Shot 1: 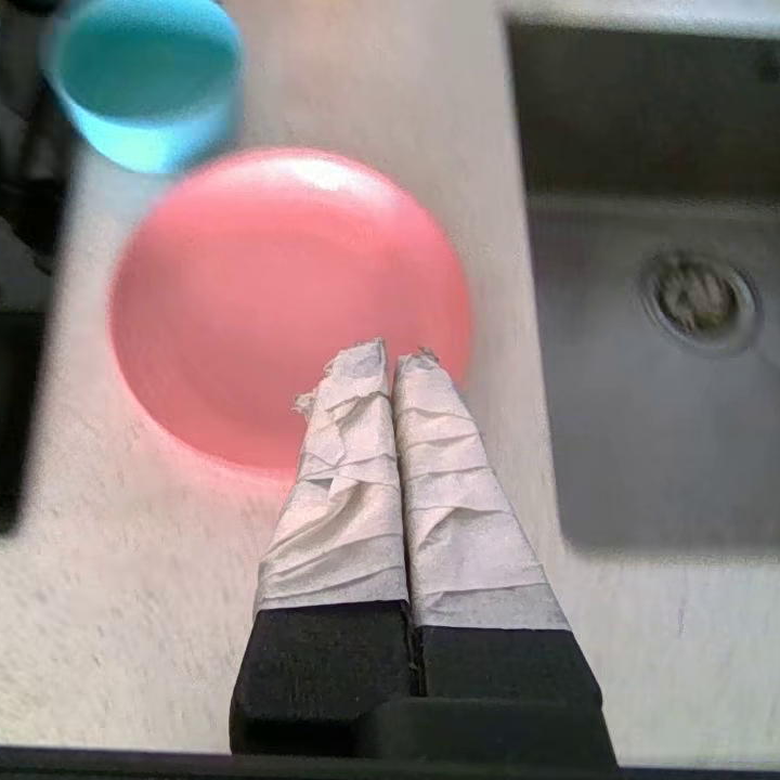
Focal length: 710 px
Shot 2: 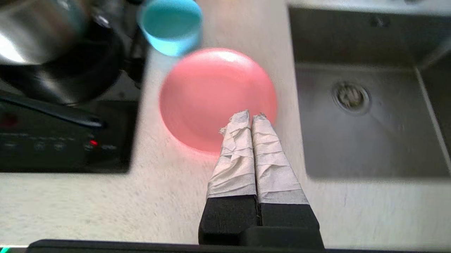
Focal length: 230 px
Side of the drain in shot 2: right.
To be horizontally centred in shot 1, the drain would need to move left.
